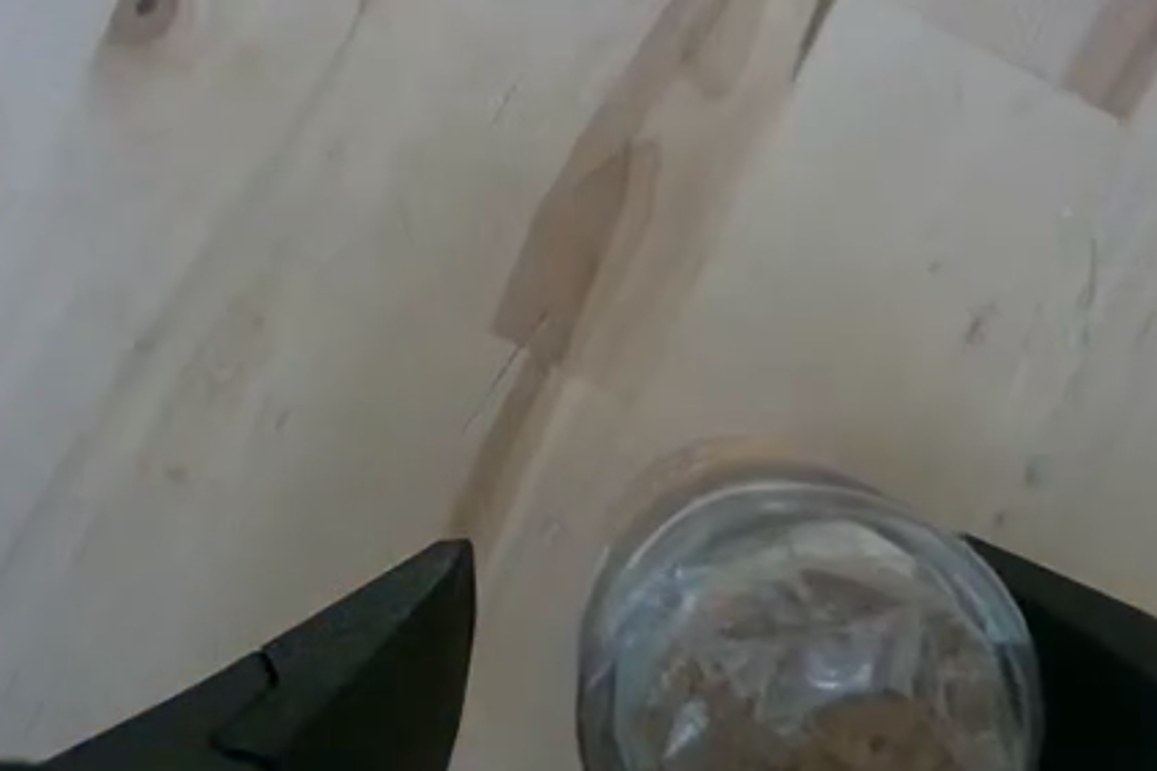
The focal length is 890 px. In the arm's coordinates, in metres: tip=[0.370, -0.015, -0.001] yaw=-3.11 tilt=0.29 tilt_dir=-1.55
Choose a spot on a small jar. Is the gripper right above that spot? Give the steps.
Small jar: pixel (813, 687)
Where the gripper would land: (705, 573)
Error right in the image ≈ 0.004 m
Error up in the image ≈ 0.001 m
Image right, in the arm's axes = (cos(yaw), sin(yaw)) = (cos(-3.11), sin(-3.11)) = (-1.000, -0.032)
Image up, in the arm's axes = (-sin(yaw), cos(yaw)) = (0.032, -1.000)
Move = error right * image right + error up * image up = 0.004 * (-1.000, -0.032) + 0.001 * (0.032, -1.000) = (-0.004, -0.001) m
Goal = tip + move = (0.370, -0.015) + (-0.004, -0.001) = (0.366, -0.016) m
Distance to move = sqrt((-0.004)^2 + (-0.001)^2) = 0.004 m
Lined up (within 0.02 m)? 0.004 < 0.02, so yes
